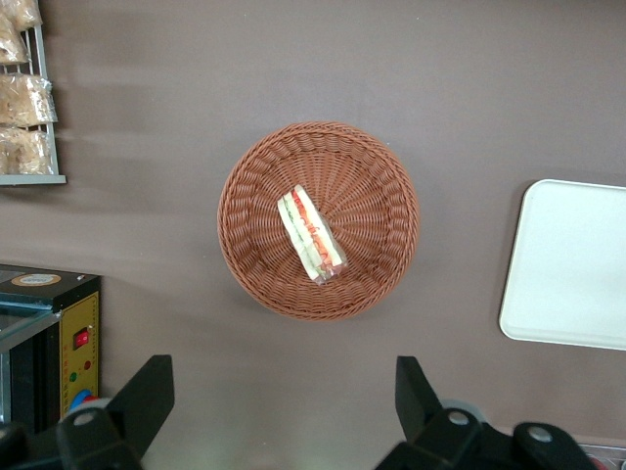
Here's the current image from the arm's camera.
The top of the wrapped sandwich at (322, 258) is 13 cm above the work surface.
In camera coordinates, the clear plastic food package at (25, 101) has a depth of 55 cm.
